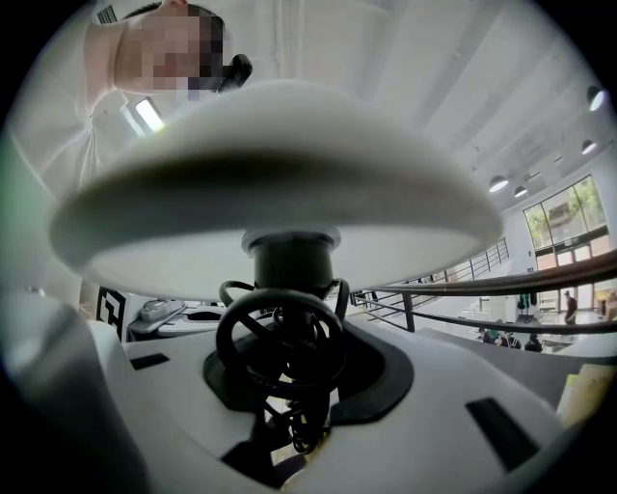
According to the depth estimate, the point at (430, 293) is 815 mm from the camera.
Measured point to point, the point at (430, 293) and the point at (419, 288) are 110 mm apart.
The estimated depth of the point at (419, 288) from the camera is 924 mm.
